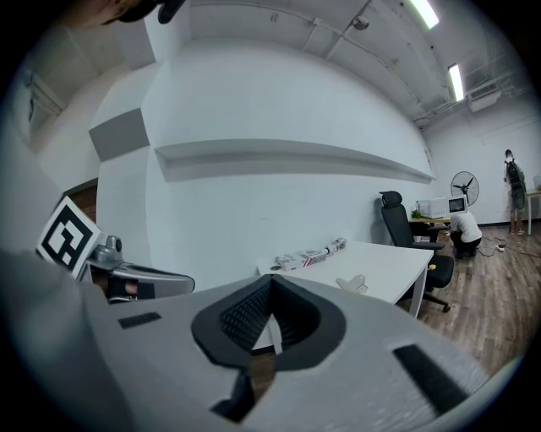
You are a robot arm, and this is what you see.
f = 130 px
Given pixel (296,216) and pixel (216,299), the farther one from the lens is pixel (296,216).
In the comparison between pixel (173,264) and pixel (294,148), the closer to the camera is pixel (173,264).
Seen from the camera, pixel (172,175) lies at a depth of 66 cm.
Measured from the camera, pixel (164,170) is 63 cm away.
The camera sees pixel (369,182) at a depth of 112 cm.
